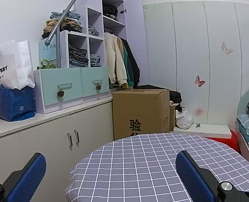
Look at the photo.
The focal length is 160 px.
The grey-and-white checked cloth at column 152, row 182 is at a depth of 15.5 inches.
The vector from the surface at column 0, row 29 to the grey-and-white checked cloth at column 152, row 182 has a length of 54.4 inches.
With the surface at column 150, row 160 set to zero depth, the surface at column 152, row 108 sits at 30.5 inches.
